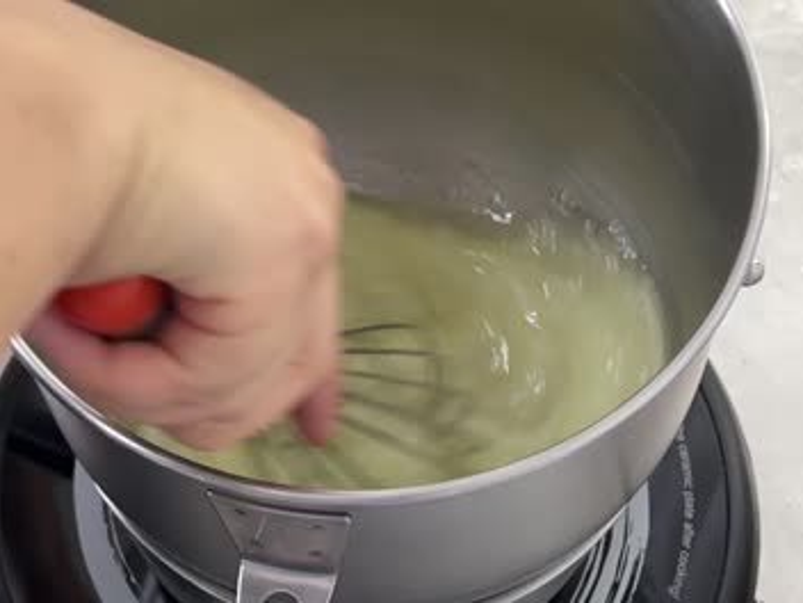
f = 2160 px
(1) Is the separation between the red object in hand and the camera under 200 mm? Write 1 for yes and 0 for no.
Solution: 0
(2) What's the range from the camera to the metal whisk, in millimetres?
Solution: 793 mm
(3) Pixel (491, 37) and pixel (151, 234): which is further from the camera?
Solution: pixel (491, 37)
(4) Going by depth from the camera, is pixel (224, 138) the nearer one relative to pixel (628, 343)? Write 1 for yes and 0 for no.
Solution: 1
